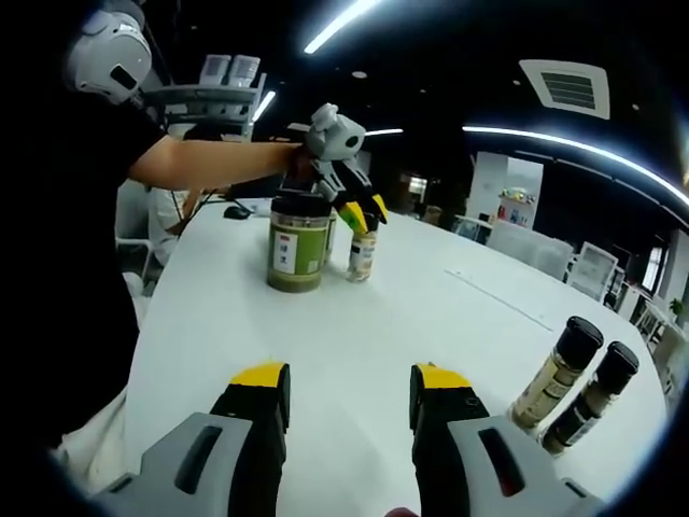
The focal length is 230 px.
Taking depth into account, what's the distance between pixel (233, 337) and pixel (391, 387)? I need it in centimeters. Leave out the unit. 16.2
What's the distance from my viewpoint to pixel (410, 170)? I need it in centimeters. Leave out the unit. 520.0
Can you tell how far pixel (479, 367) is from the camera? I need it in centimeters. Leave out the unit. 20.6
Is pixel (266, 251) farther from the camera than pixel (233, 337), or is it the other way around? pixel (266, 251)
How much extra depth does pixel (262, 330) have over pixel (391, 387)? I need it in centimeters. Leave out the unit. 4.6
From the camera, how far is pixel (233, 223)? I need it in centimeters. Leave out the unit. 61.9
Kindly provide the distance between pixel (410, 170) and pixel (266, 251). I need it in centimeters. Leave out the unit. 550.6
